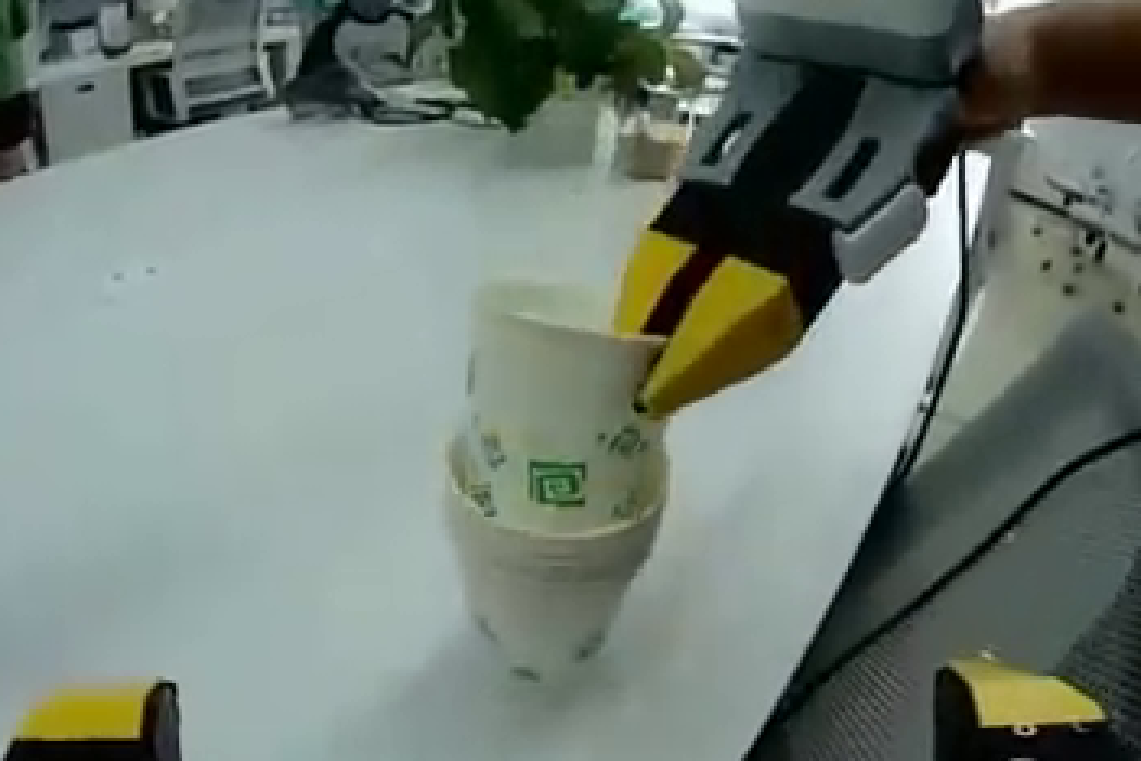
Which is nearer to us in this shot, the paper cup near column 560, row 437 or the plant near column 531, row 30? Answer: the paper cup
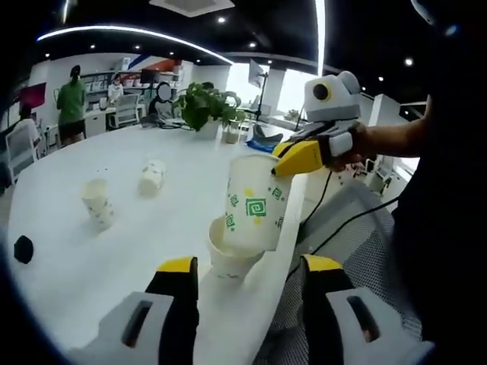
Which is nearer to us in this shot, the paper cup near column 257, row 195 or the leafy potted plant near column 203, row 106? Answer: the paper cup
